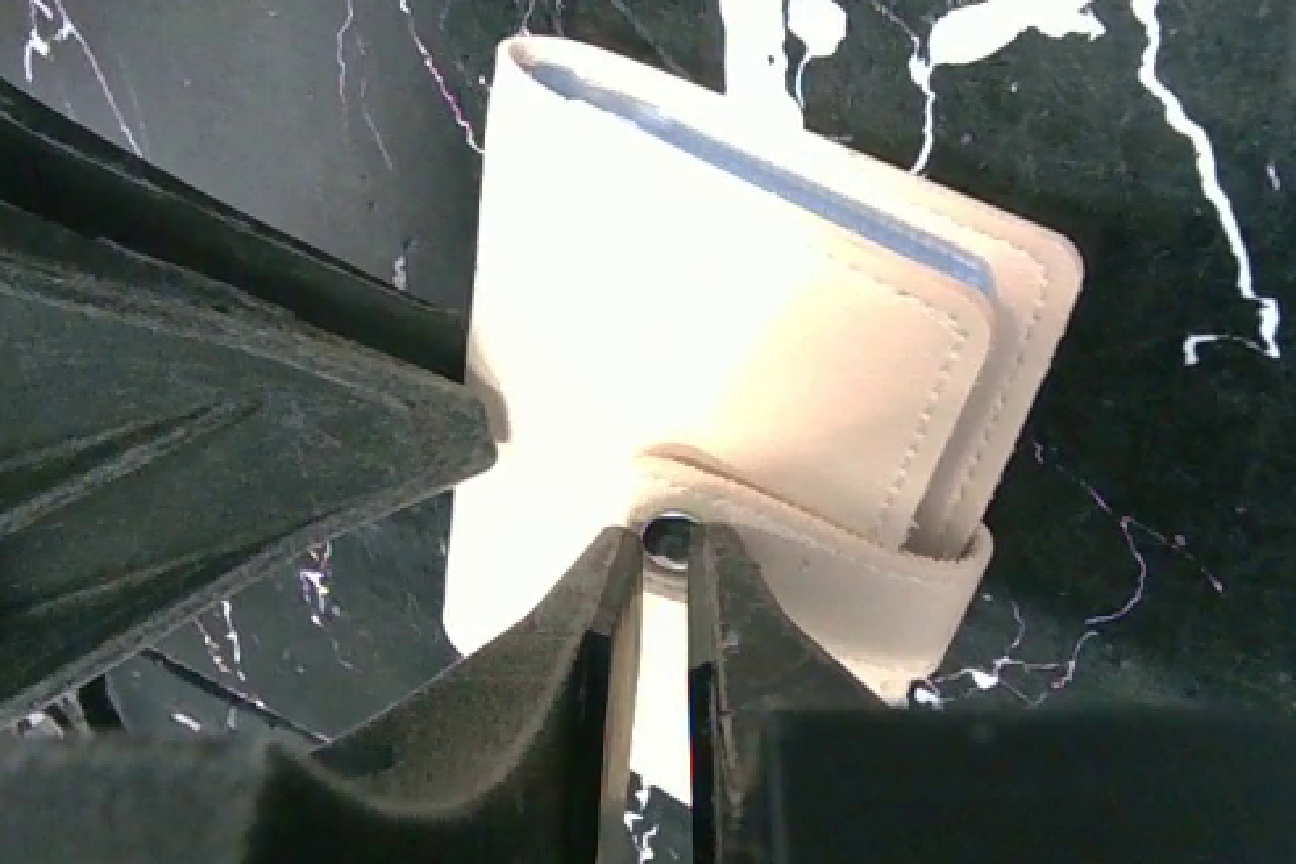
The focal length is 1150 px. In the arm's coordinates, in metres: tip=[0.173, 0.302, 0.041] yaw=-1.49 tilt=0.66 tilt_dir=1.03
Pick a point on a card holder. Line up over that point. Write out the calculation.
Card holder: pixel (767, 322)
Where the gripper would land: (683, 527)
Error right in the picture ≈ 0.008 m
Error up in the picture ≈ 0.030 m
Picture right, in the arm's axes = (cos(yaw), sin(yaw)) = (cos(-1.49), sin(-1.49)) = (0.081, -0.997)
Picture up, in the arm's axes = (-sin(yaw), cos(yaw)) = (0.997, 0.081)
Move = error right · picture right + error up · picture up = 0.008 · (0.081, -0.997) + 0.030 · (0.997, 0.081) = (0.031, -0.006) m
New position = tip + move = (0.173, 0.302) + (0.031, -0.006) = (0.204, 0.296) m
Length of the move = √(0.031² + (-0.006)²) = 0.032 m
Lined up to begin with (within 0.02 m)? 0.032 ≥ 0.02, so no
